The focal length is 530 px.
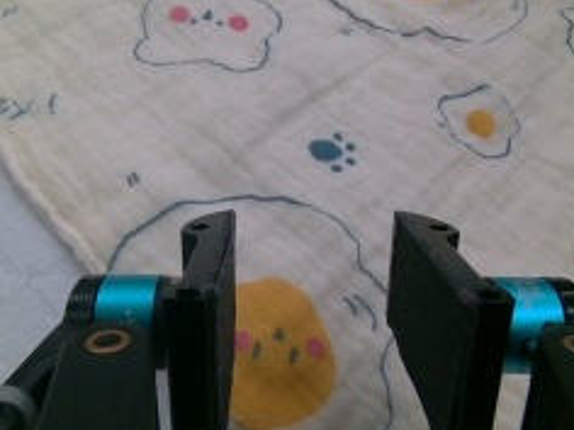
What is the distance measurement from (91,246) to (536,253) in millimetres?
124

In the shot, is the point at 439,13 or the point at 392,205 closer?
the point at 392,205

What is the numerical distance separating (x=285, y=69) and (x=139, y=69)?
0.050 m

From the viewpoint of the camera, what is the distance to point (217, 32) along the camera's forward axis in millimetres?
195

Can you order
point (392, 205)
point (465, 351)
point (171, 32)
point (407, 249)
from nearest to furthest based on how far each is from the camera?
point (465, 351) → point (407, 249) → point (392, 205) → point (171, 32)

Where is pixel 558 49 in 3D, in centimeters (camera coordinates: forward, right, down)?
(21.6, 10.8, -6.6)

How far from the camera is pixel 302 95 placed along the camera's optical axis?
180mm

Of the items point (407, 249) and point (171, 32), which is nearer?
point (407, 249)

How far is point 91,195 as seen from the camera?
14.5 centimetres

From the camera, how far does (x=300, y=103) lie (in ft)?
0.583

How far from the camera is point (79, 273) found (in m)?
0.131

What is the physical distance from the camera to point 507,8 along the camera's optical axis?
230 mm

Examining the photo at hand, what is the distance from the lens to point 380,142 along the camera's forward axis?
0.172 meters

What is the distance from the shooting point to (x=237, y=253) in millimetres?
140

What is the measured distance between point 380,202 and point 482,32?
0.104 meters

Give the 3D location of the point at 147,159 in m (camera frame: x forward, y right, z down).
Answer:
(0.155, -0.041, -0.016)

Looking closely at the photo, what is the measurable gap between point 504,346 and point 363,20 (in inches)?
6.60

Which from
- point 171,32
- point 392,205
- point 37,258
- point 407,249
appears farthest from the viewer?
point 171,32

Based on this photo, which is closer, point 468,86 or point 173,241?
point 173,241

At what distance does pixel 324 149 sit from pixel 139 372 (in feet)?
0.382

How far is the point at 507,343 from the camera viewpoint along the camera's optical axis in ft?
0.237

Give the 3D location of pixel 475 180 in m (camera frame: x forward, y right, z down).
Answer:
(0.168, 0.059, -0.011)

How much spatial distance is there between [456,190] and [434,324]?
9.0 centimetres
